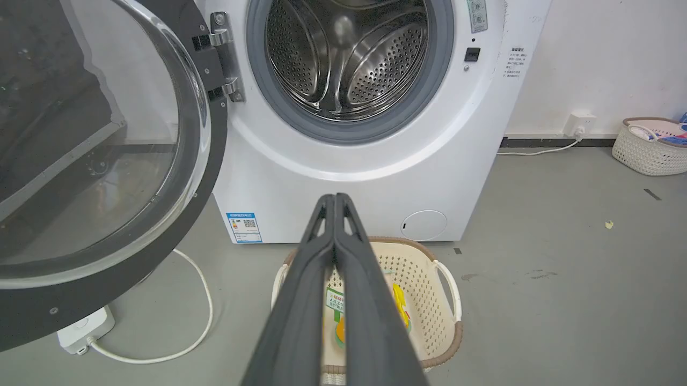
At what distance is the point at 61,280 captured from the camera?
21.9 centimetres

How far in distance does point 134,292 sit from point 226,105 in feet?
1.753

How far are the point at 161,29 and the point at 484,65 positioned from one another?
0.466 m

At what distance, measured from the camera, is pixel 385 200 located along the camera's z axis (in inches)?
23.65

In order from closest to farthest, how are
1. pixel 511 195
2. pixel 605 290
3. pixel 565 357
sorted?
pixel 565 357, pixel 605 290, pixel 511 195

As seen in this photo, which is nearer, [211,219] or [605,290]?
[605,290]

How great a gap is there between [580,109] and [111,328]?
1.686 meters

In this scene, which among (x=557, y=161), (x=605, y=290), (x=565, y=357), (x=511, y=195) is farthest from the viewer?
(x=557, y=161)

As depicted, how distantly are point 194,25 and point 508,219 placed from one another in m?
0.904

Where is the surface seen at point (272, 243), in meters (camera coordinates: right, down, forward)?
(-0.190, 0.158, 0.728)

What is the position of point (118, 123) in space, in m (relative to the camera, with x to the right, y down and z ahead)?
(-0.269, -0.077, 0.309)

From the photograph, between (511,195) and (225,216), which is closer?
(225,216)

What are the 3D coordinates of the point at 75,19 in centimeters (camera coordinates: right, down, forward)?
(-25.2, -16.0, 23.2)

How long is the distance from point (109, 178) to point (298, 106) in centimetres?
31.1

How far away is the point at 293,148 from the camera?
0.540 meters

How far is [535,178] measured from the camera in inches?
37.71

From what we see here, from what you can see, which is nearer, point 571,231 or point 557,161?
point 571,231

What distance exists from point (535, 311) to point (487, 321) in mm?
121

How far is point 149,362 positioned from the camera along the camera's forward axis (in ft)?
1.624

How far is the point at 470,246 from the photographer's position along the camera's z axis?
2.359ft

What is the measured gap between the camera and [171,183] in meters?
0.362

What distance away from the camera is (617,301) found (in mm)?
572

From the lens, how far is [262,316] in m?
0.567
